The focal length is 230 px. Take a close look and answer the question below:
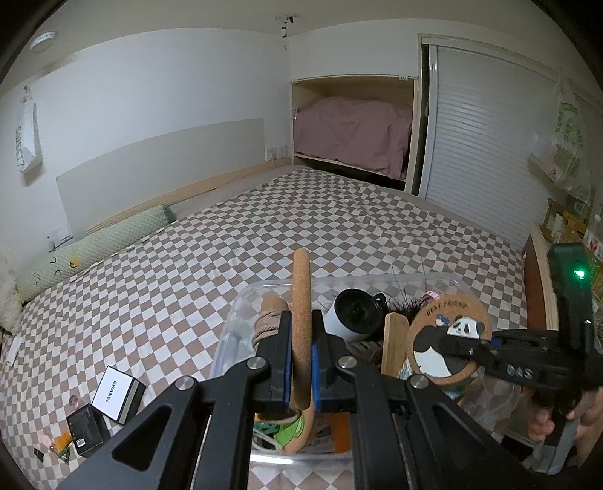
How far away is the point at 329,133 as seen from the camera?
1.190 m

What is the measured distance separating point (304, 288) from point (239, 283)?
1.850 feet

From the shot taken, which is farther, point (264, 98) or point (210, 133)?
point (264, 98)

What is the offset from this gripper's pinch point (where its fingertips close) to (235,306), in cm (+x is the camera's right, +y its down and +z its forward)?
(-9.1, 3.5, 19.0)

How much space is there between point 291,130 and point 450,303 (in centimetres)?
147.7

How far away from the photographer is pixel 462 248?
0.696 meters

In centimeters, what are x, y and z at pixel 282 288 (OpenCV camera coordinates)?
(-2.5, 4.6, 35.6)

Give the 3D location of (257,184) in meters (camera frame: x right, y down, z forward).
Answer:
(-0.229, -0.407, 1.212)

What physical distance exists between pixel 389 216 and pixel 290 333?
0.913 meters

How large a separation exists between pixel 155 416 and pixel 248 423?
3.0 centimetres

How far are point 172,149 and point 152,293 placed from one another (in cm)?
72.5

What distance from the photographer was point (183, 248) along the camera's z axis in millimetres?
785

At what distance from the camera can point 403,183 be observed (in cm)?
110.8

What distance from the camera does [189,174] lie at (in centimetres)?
104.1

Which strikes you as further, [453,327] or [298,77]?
[298,77]

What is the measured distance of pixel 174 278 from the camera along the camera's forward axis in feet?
2.145

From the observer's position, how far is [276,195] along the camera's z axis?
3.607ft

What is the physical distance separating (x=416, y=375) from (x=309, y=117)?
1477mm

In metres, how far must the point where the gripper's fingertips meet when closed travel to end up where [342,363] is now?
0.056

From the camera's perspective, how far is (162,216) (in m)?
0.927

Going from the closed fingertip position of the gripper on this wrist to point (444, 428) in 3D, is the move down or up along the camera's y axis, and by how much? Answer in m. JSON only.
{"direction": "down", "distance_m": 0.018}

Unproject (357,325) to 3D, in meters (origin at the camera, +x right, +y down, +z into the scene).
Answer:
(0.071, 0.082, 0.269)

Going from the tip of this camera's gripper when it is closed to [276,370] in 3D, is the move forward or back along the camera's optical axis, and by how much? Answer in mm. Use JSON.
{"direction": "back", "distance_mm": 54}

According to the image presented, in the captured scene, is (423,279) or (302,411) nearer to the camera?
(302,411)

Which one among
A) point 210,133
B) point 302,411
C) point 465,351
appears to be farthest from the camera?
point 210,133

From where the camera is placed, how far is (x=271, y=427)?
213mm

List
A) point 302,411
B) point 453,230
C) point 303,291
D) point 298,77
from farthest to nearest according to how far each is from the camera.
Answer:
point 298,77, point 453,230, point 302,411, point 303,291
